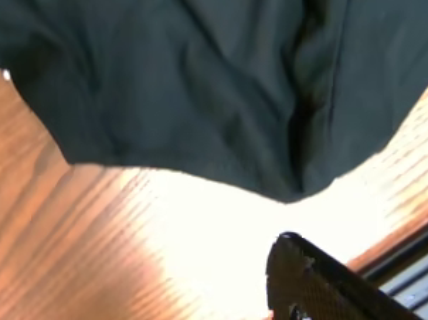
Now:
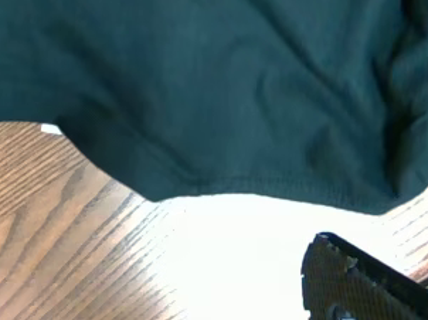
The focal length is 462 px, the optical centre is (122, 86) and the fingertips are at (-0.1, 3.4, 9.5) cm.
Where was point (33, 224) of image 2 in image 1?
[6, 200]
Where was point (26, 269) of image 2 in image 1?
[3, 248]
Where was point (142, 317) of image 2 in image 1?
[127, 289]
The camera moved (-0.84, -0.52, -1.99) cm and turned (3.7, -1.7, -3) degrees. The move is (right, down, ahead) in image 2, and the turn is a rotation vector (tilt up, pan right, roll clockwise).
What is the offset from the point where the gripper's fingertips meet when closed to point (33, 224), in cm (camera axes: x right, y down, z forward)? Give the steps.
Same point in image 1: (6, 200)
Lens distortion: small
Corrected for the turn = (6, 200) rotated by (-3.7, 1.7, 3) degrees = (12, 225)
Disparity in x = 12 - 33 = -21 px
Pixels from centre = 12 - 122 = -110 px
Depth = (focal length * move right - pixels from centre * move ahead) / disparity = (462 * (-0.84) - (-110) * (-1.99)) / (-21) = (-388.08 - 218.9) / (-21) = -606.98 / (-21) = 28.9 cm
Right of the camera = (x - centre x) * depth / focal length = (33 - 122) * 28.9 / 462 = -5.6 cm
Down from the camera = (y - centre y) * depth / focal length = (224 - 86) * 28.9 / 462 = 8.6 cm
From the fingertips = (right, down, depth) - fingertips = (-5.6, 8.6, 28.9) - (-0.1, 3.4, 9.5) = (-5.5, 5.2, 19.4) cm
If I closed now, would that point be between the fingertips? no
